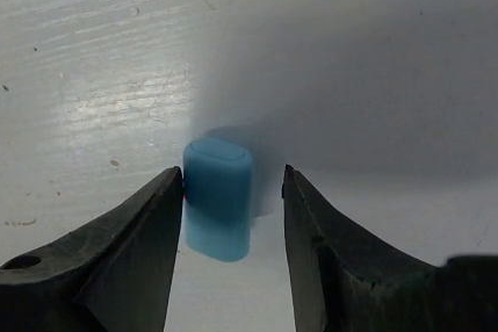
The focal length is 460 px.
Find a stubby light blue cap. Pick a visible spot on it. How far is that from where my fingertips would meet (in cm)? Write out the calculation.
Where the fingertips would meet: pixel (231, 181), depth ~ 14.9 cm
Stubby light blue cap: pixel (217, 196), depth ~ 14.8 cm
Ahead = object depth - fingertip depth = 14.8 - 14.9 = -0.1 cm
Right of the fingertips ~ -0.4 cm
Down from the fingertips ~ 0.5 cm
Distance = sqrt(ahead**2 + right**2 + down**2) = sqrt((-0.1)**2 + (-0.4)**2 + 0.5**2) = 0.6 cm
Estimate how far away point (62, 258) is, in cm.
7.8
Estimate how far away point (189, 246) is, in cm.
16.1
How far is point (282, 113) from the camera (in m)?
0.151
